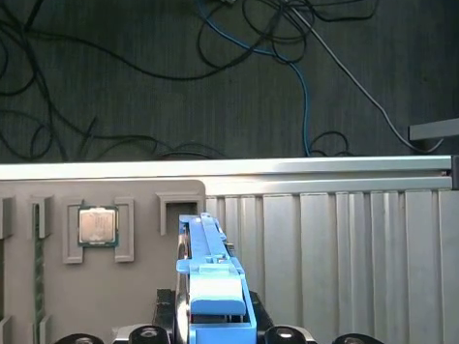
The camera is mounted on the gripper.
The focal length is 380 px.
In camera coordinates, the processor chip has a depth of 35.6cm.
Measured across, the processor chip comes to 3.5cm.
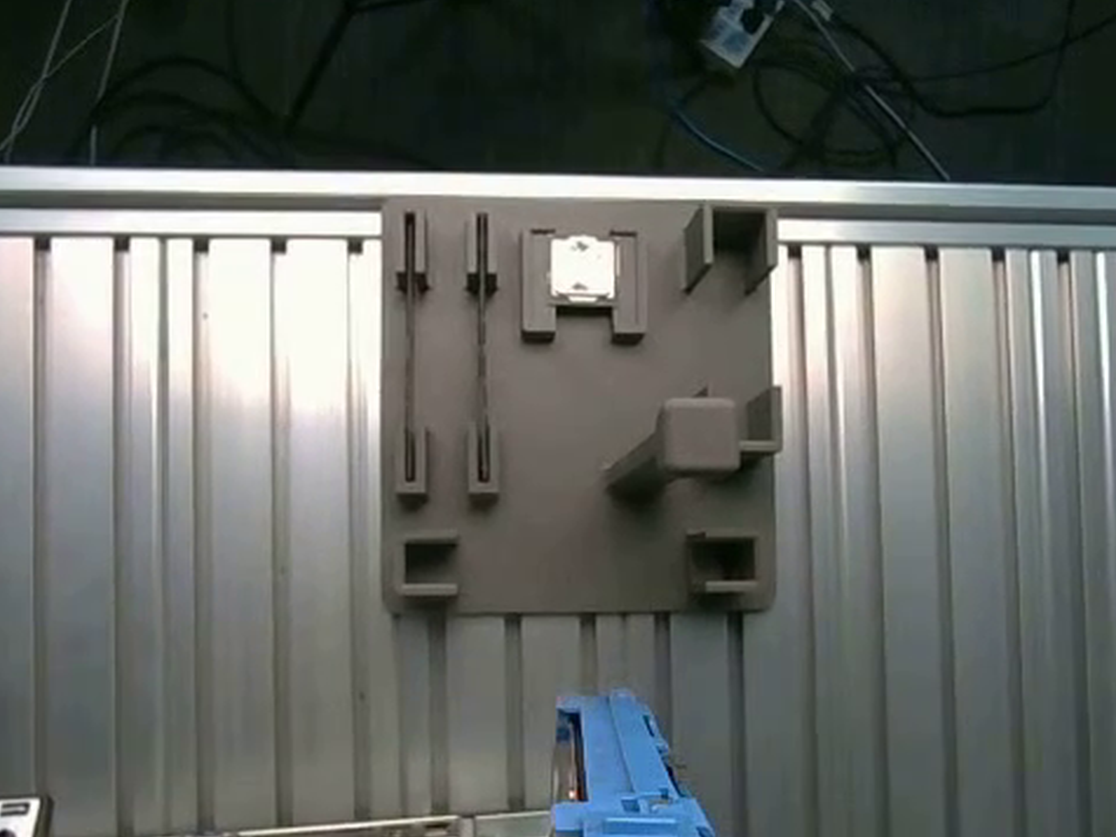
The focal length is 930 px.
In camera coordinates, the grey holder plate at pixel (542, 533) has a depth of 48.3cm.
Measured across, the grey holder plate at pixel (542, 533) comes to 19.9cm.
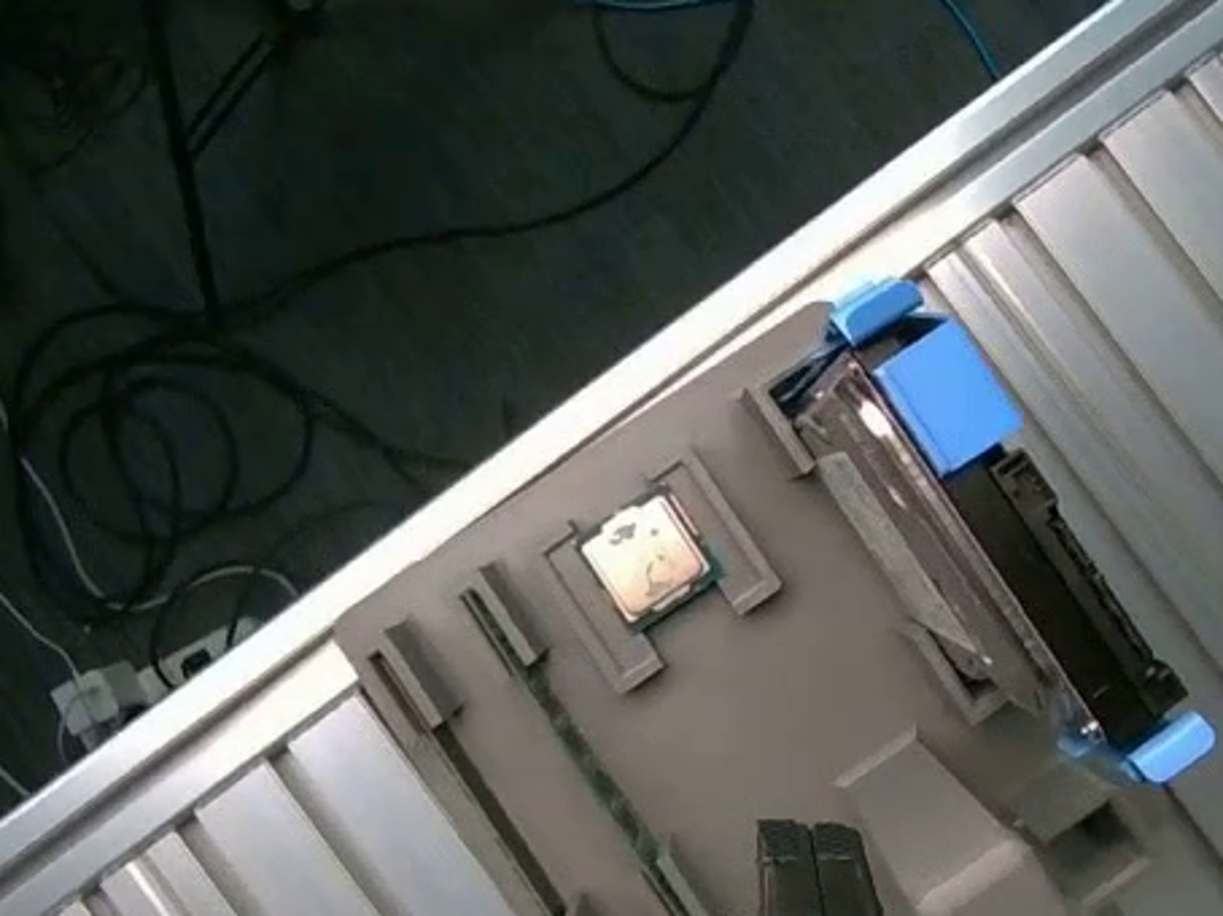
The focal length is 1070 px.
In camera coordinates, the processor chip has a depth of 35.2cm.
